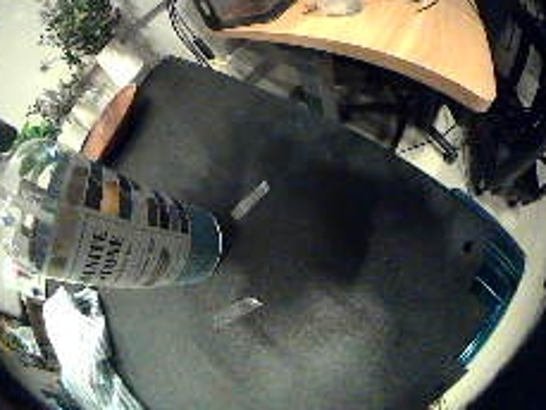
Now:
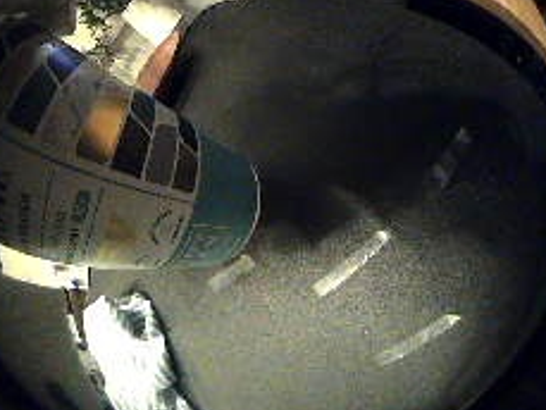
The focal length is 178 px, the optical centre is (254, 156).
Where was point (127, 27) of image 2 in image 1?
[98, 67]
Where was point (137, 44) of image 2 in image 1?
[105, 80]
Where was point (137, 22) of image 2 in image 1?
[106, 64]
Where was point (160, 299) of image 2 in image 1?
[104, 288]
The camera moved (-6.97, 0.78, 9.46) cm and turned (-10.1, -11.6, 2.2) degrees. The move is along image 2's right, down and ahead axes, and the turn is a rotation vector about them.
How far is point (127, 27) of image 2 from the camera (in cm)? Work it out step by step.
In image 1: (98, 67)
Lens distortion: too large to triangulate
Estimated depth: about 36.8 cm
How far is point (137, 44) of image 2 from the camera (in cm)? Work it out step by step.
In image 1: (105, 80)
Lens distortion: too large to triangulate
Estimated depth: about 42.3 cm
